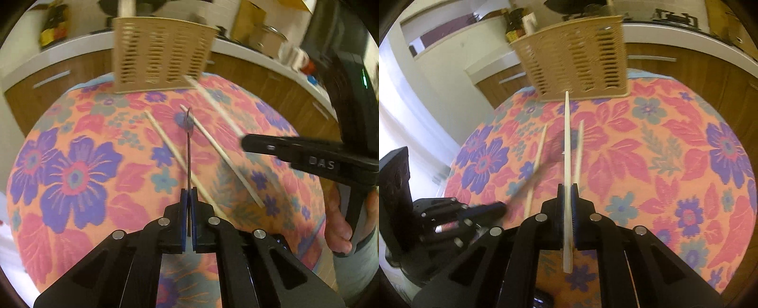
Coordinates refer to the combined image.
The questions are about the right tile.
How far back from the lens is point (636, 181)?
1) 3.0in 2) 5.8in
2
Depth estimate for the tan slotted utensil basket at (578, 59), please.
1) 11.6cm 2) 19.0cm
2
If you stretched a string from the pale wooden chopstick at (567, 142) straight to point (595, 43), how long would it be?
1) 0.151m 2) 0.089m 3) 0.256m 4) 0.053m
1
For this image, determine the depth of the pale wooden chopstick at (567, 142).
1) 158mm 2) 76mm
1
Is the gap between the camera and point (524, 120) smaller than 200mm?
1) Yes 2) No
2
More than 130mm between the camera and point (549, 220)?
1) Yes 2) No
2
